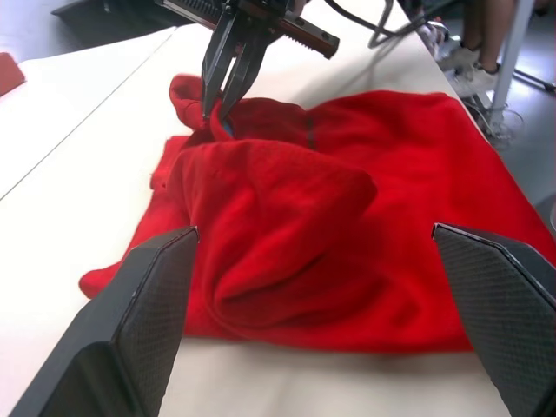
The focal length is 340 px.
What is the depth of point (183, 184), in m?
0.179
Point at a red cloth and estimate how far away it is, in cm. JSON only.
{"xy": [317, 258], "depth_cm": 14.9}
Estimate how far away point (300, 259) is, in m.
0.136
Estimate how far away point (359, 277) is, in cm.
14.7
